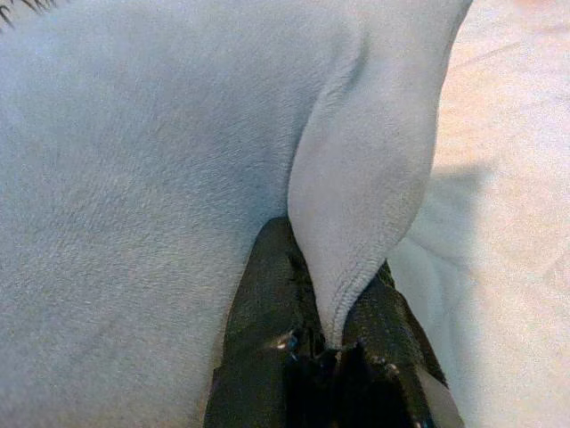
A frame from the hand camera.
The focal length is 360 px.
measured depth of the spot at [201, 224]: 85 millimetres
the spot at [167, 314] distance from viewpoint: 77 millimetres
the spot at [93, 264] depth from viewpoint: 75 millimetres
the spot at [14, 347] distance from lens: 67 millimetres
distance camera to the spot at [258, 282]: 70 millimetres
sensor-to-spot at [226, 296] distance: 82 millimetres
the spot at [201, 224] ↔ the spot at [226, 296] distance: 18 millimetres
